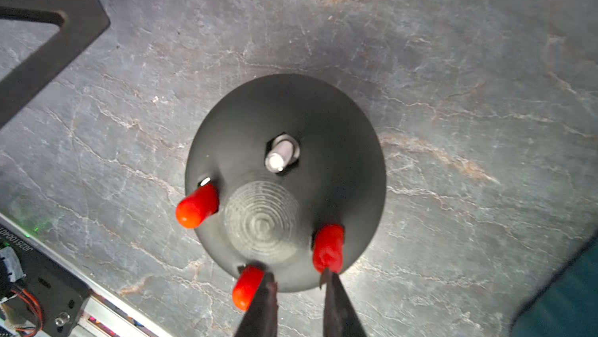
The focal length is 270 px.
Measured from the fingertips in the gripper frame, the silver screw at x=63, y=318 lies 246 mm left, 193 mm down and 107 mm forward.
